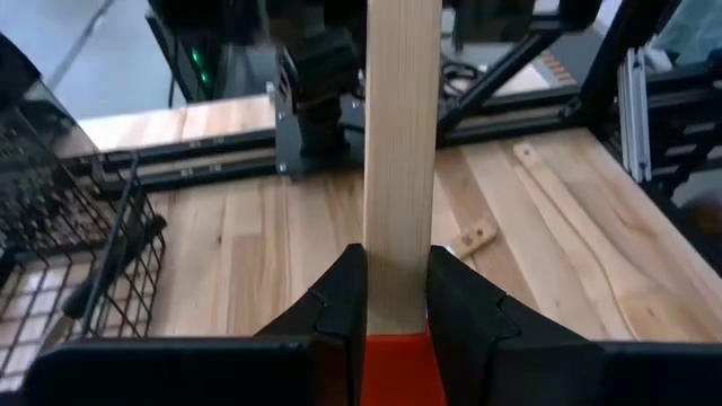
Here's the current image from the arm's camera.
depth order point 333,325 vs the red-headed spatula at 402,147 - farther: the red-headed spatula at 402,147
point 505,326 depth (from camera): 63 millimetres
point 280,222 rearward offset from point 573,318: 93 millimetres
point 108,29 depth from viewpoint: 2366 millimetres
